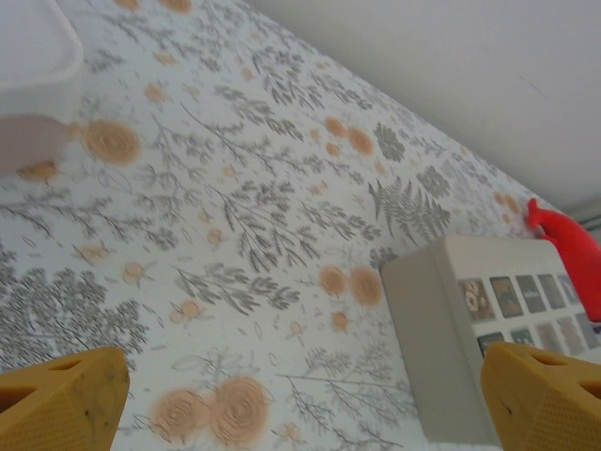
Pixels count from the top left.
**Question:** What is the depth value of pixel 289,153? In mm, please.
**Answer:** 390

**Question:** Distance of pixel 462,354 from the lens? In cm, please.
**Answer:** 30.7

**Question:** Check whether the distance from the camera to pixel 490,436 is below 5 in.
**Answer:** No

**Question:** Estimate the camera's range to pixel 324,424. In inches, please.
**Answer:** 11.4

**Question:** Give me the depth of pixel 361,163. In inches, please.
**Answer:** 17.8

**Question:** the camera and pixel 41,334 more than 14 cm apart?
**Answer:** Yes

